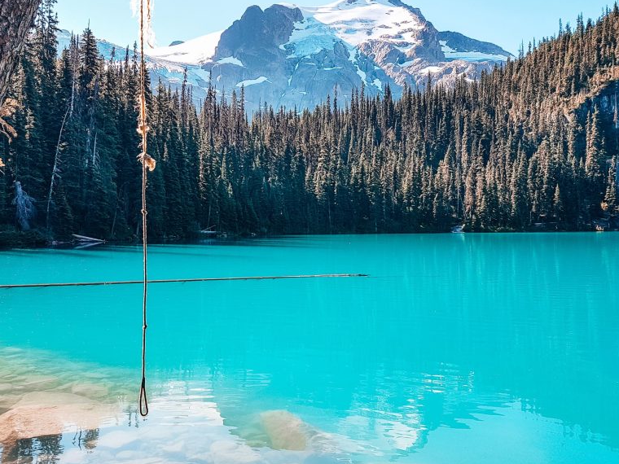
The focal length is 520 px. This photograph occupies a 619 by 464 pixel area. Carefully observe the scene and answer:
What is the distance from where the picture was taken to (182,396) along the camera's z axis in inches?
418

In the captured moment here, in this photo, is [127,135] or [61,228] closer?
[61,228]

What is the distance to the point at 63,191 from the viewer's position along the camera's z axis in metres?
54.6

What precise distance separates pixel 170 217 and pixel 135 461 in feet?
206

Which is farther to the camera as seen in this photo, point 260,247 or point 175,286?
point 260,247

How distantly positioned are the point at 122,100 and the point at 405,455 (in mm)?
72095

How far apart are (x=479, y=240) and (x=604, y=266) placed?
4098 centimetres

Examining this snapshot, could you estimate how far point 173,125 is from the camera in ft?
253

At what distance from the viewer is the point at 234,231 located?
3097 inches

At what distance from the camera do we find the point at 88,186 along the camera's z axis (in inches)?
2247

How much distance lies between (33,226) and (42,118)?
12.8 m

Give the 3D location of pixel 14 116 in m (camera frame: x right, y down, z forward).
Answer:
(-29.04, -11.43, 51.40)

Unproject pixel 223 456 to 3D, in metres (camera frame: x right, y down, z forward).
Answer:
(-1.24, 3.25, 7.67)

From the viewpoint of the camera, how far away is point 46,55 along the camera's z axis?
63.4 m

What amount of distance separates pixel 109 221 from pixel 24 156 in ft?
35.6

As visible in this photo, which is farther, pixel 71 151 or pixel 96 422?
pixel 71 151

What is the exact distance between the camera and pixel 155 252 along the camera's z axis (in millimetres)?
47888

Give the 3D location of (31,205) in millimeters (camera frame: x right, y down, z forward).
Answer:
(-27406, -2623, 51694)

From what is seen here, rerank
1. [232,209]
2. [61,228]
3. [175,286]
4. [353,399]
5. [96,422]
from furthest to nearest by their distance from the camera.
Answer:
1. [232,209]
2. [61,228]
3. [175,286]
4. [353,399]
5. [96,422]

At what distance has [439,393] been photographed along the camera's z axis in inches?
442

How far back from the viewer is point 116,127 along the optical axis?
66.4 metres

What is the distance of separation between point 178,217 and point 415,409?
6173 centimetres

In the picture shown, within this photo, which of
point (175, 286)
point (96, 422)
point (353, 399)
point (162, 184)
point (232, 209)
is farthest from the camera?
point (232, 209)
